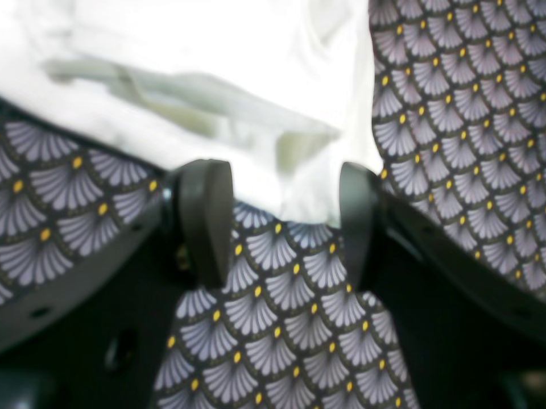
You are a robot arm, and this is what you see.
The estimated depth of the point at (x=541, y=58) from the camera is 25.2 cm.
From the viewpoint, the point at (x=454, y=229) is farther than the point at (x=273, y=60) by approximately 7.2 cm.
In camera coordinates, the point at (x=475, y=212) has a depth of 23.0 cm.
Comparing the point at (x=384, y=388) with the point at (x=137, y=139), the object at greater depth is the point at (x=384, y=388).
The range from the camera to the point at (x=134, y=139) is 17.1 cm.
Going straight from the point at (x=475, y=212) to the point at (x=454, y=229) covers 2.5 cm.
The Euclidean distance from the point at (x=137, y=139) to the point at (x=384, y=388) measures 21.9 cm.
As the crow flies, the point at (x=273, y=60) to the point at (x=541, y=58) is 25.3 cm.
